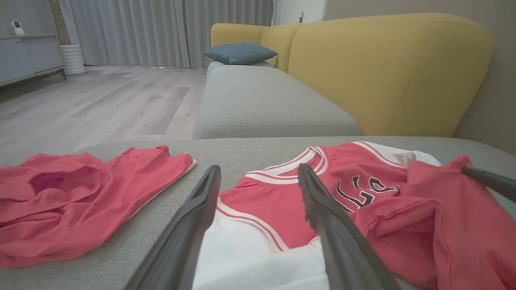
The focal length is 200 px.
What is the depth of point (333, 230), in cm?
7.1
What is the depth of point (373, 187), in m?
0.28
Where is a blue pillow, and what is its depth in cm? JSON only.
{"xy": [240, 52], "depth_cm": 153.5}
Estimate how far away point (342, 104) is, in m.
0.83
